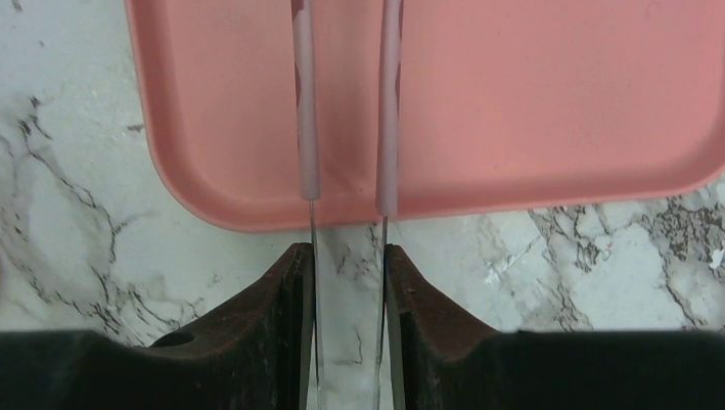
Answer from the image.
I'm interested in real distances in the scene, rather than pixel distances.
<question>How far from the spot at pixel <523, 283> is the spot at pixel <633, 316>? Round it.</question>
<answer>0.05 meters.</answer>
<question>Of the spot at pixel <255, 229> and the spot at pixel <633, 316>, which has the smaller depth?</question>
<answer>The spot at pixel <255, 229>.</answer>
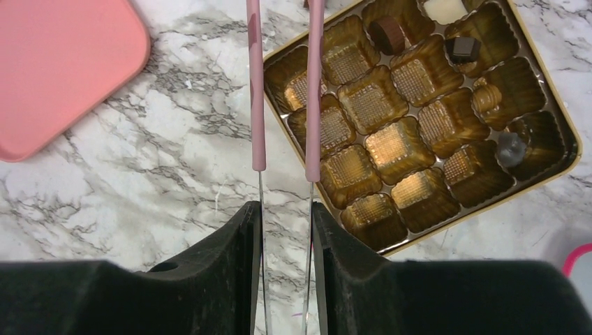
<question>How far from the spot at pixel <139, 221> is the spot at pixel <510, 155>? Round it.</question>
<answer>0.35 meters.</answer>
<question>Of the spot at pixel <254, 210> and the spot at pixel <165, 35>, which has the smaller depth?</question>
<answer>The spot at pixel <254, 210>.</answer>
